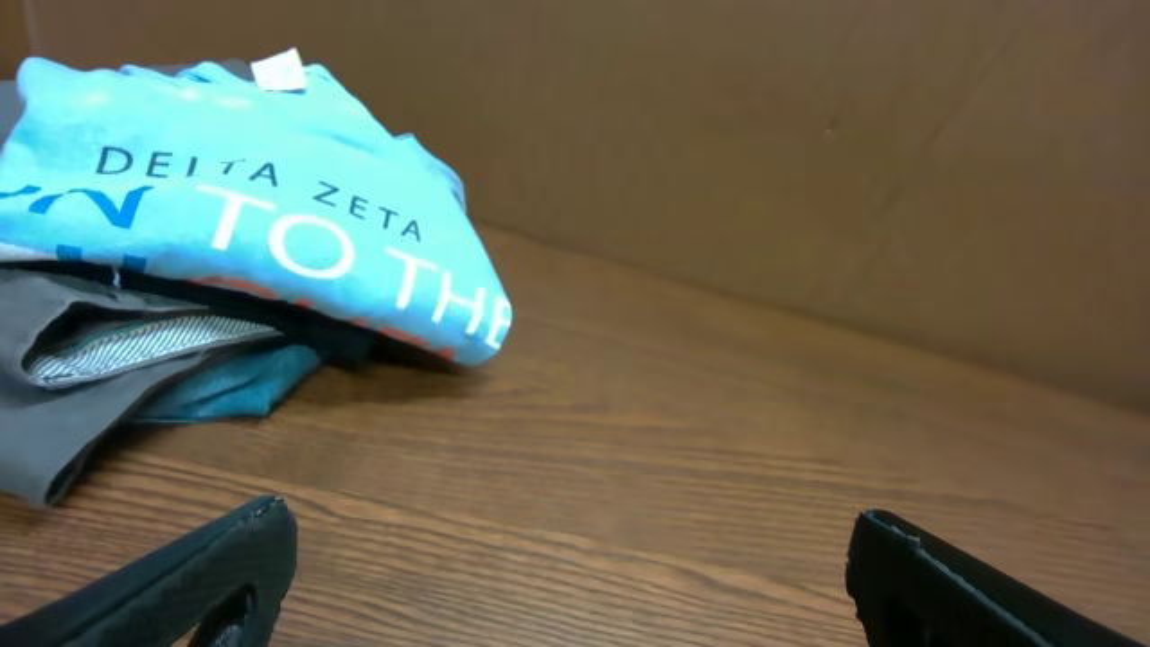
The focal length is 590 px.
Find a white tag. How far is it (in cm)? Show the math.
Location: (277, 72)
Opposite edges: (257, 82), (303, 66)
Apparent size = sqrt((303 - 257)^2 + (82 - 66)^2) = 49 px
Physical size ≈ 2.7 cm
Distance from the camera = focal length * physical size / apparent size = 590 * 2.7 / 49 = 32.5 cm
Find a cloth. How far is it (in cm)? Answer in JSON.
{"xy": [270, 200], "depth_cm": 27.2}
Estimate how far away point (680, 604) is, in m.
0.29
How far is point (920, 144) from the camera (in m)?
0.56
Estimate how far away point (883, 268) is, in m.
0.64
